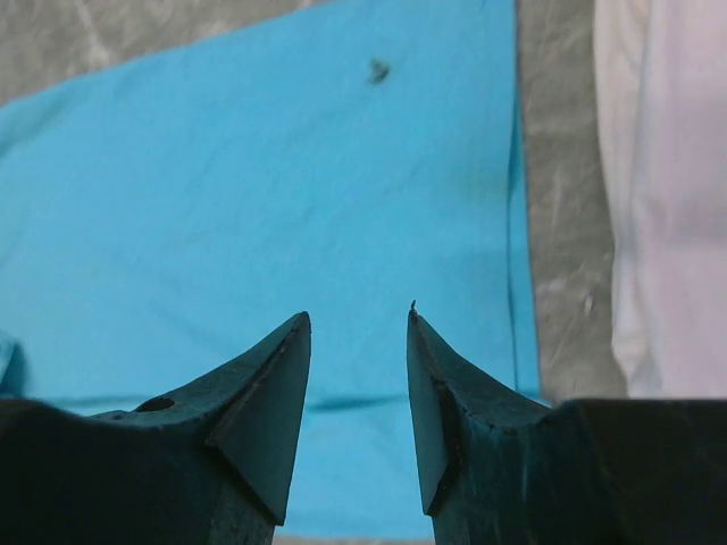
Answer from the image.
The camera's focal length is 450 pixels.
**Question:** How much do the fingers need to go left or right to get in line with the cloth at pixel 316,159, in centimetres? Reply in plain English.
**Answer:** Laterally, the cloth at pixel 316,159 lies away from the gripper tips by 2.7 centimetres to the left.

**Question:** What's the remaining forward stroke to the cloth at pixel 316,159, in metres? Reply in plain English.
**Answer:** Looking down the gripper's axis, the fingertips are behind the cloth at pixel 316,159 by 0.123 metres.

